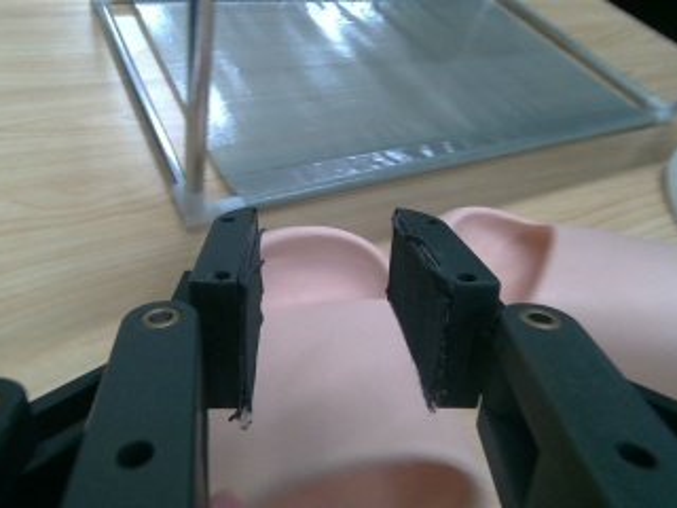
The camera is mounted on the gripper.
How much distance separates the camera from the slipper @ [345, 403]?
Options: 7.6 cm | 13.6 cm | 24.2 cm | 4.3 cm

13.6 cm

From the camera, how far is pixel [32, 390]?
Options: 17.5 cm | 11.0 cm | 6.9 cm | 27.7 cm

17.5 cm

Estimate the camera's range to pixel [210, 22].
Options: 16.8 cm | 7.8 cm | 11.5 cm

16.8 cm

Give me the range from the camera to pixel [364, 396].
Options: 13.8 cm | 25.7 cm

13.8 cm

How far apart, point to point, are the slipper @ [345, 403] and pixel [32, 390]?
Options: 13.2 cm | 7.5 cm

13.2 cm

